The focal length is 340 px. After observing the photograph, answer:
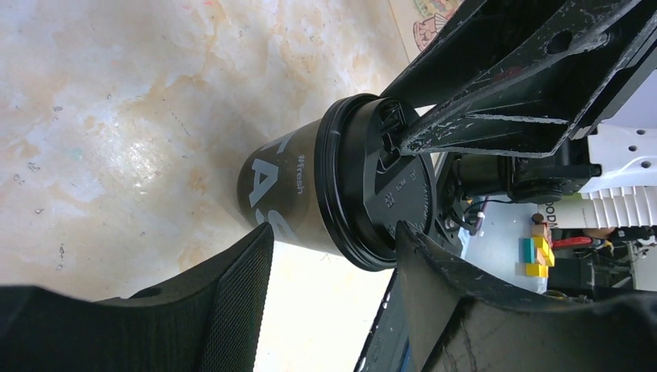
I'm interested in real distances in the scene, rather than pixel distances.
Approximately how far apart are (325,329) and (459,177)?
27.8 centimetres

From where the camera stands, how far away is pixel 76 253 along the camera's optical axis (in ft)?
0.499

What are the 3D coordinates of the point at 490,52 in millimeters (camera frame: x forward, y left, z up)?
(176, -83, 71)

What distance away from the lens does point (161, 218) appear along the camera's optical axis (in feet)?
0.595

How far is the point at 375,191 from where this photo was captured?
0.481ft

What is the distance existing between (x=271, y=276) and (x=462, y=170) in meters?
0.310

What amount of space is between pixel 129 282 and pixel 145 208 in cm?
3.8

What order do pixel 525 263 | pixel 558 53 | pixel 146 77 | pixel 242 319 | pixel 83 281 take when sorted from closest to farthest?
1. pixel 242 319
2. pixel 558 53
3. pixel 83 281
4. pixel 146 77
5. pixel 525 263

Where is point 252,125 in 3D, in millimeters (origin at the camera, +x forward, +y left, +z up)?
(230, 56, 41)

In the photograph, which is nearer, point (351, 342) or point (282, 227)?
point (282, 227)

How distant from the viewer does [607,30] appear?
0.410 feet

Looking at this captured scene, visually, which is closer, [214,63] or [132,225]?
[132,225]

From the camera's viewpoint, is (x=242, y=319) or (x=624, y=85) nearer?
(x=242, y=319)

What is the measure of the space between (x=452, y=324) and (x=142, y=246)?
16.0 cm

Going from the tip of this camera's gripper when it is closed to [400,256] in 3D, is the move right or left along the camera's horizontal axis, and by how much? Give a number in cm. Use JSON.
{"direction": "right", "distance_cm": 2.6}

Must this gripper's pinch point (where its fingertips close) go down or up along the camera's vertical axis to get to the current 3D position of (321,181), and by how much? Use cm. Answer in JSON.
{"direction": "up", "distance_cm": 2.1}

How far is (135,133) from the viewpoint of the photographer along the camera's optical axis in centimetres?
17.5

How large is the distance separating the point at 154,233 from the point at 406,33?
346mm

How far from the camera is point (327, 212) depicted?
141 mm

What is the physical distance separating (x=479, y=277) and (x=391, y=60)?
1.096ft

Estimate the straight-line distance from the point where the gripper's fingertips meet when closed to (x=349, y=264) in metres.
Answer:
0.153

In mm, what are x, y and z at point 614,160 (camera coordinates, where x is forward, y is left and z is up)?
(339, -287, 27)

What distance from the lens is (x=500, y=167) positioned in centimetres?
41.3

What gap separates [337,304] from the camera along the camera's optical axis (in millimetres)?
278

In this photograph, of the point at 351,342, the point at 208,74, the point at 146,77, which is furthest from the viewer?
the point at 351,342

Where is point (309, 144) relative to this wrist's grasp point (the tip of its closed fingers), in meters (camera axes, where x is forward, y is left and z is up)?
(0.003, 0.011, 0.038)

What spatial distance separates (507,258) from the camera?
615 mm
